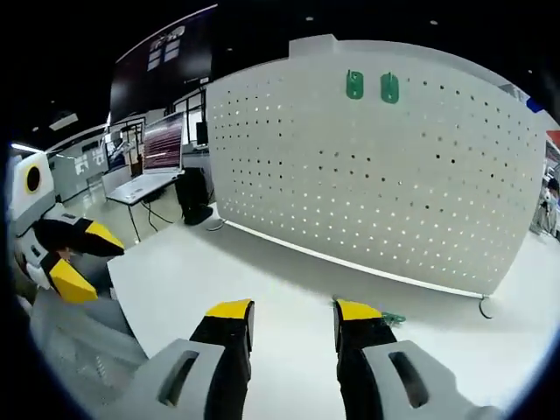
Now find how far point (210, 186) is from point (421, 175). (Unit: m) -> Around 2.590 m.
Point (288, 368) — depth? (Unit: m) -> Around 0.168 m.
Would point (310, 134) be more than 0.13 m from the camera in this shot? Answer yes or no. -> Yes.
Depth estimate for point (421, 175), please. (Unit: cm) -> Around 21.1 cm.
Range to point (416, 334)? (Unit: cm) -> Around 18.4 cm.
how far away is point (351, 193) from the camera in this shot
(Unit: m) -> Around 0.280 m.
